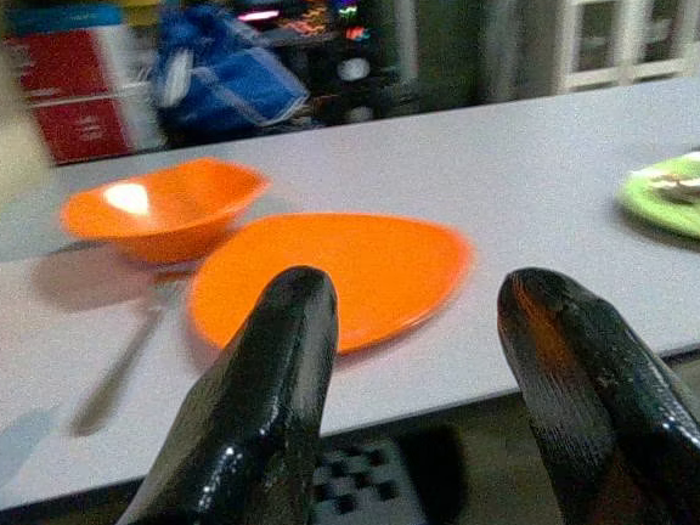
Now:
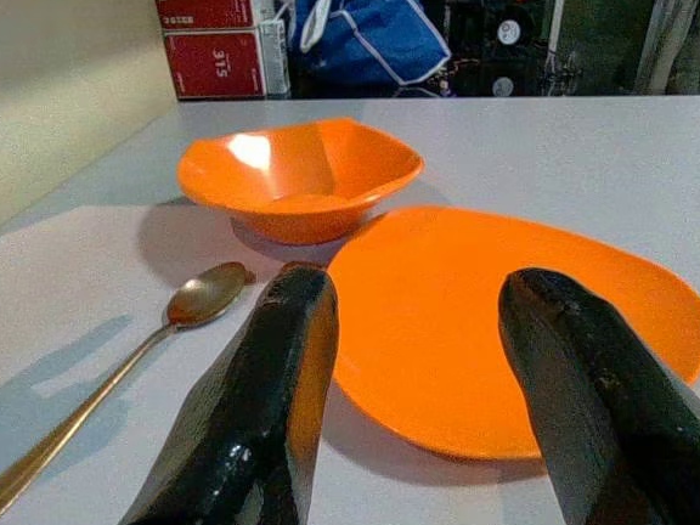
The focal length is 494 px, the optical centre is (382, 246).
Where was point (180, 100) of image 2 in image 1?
[56, 165]
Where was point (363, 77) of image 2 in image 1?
[229, 122]
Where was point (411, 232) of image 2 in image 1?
[264, 235]
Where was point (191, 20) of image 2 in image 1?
[54, 91]
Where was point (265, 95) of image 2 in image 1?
[138, 150]
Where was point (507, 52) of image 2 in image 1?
[361, 85]
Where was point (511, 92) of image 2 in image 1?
[368, 119]
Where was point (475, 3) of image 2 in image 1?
[323, 47]
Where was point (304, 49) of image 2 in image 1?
[171, 105]
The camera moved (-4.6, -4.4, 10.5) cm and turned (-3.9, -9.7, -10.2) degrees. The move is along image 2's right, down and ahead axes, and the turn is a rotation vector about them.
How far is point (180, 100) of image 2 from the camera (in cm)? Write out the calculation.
In image 1: (56, 165)
Lens distortion: small
Without the rotation = (56, 165) rotated by (3.9, 9.7, 10.2) degrees = (181, 93)
Disparity in y = 93 - 100 = -7 px, too small to triangulate
Depth ~ 83.0 cm
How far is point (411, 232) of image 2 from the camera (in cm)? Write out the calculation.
In image 1: (264, 235)
Lens distortion: small
Without the rotation = (264, 235) rotated by (3.9, 9.7, 10.2) degrees = (356, 189)
Disparity in x = 356 - 411 = -55 px
Pixels from centre = 356 - 382 = -26 px
Depth = (focal length * move right - pixels from centre * move ahead) / disparity = (494 * (-4.6) - (-26) * 10.5) / (-55) = (-2272.4 - (-273)) / (-55) = -1999.4 / (-55) = 36.4 cm
